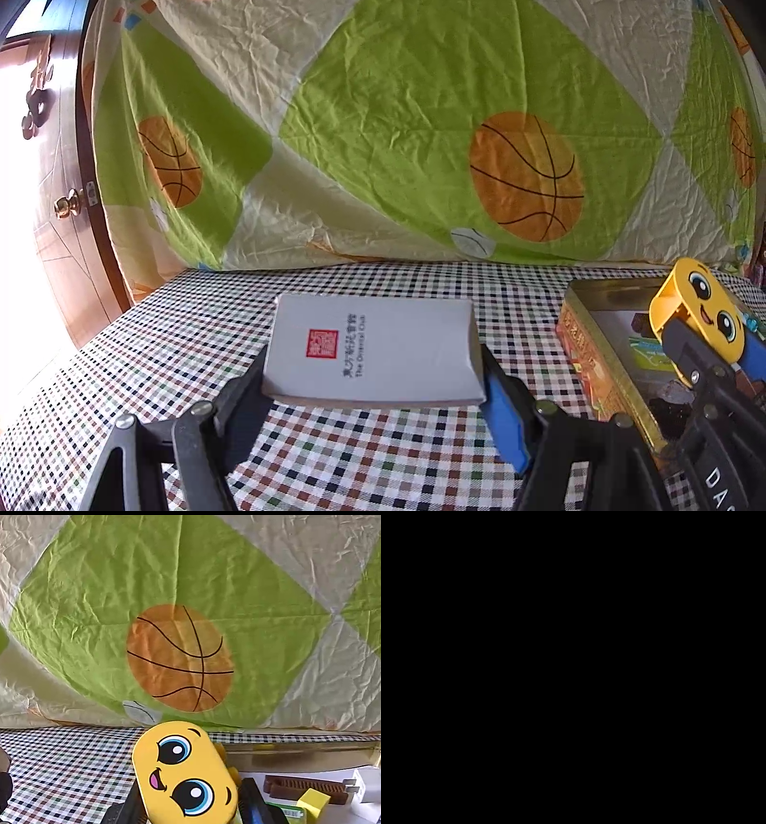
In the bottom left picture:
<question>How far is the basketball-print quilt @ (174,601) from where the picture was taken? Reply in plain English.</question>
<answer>The basketball-print quilt @ (174,601) has a depth from the camera of 34.7 cm.</answer>
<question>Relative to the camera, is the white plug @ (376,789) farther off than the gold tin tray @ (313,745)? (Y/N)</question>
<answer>N</answer>
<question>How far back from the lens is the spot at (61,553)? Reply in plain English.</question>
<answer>The estimated depth of the spot at (61,553) from the camera is 33.0 cm.</answer>
